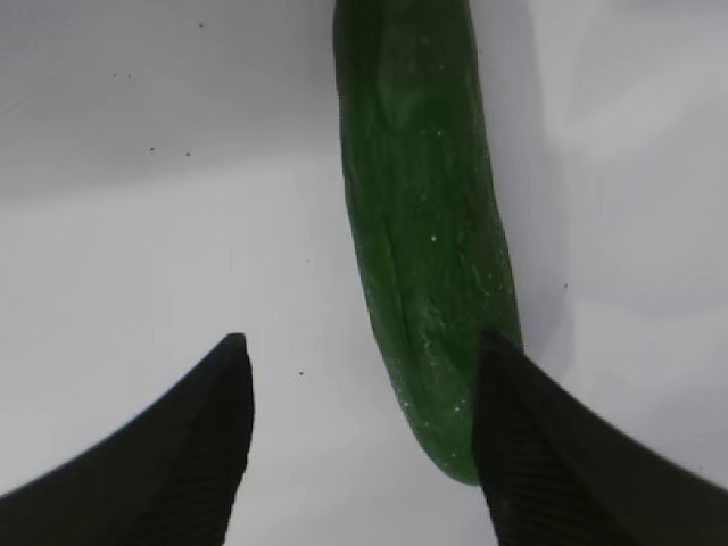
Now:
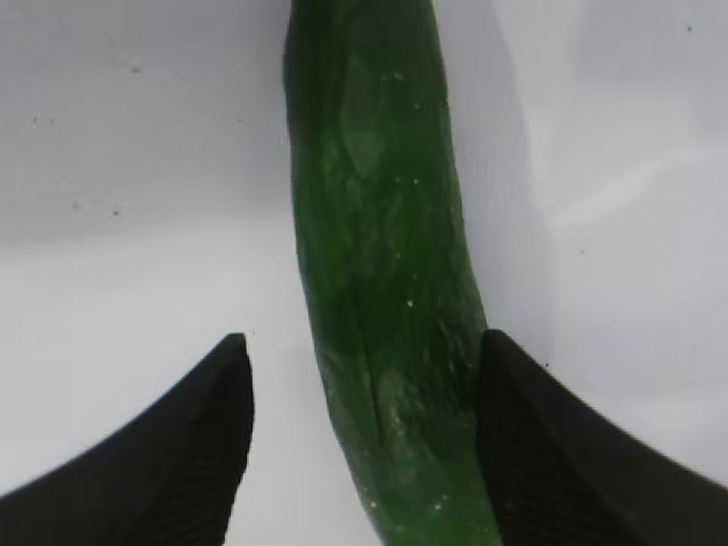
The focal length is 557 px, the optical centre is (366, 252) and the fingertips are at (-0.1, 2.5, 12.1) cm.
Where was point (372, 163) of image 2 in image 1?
[403, 116]
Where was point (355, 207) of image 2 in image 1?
[389, 155]
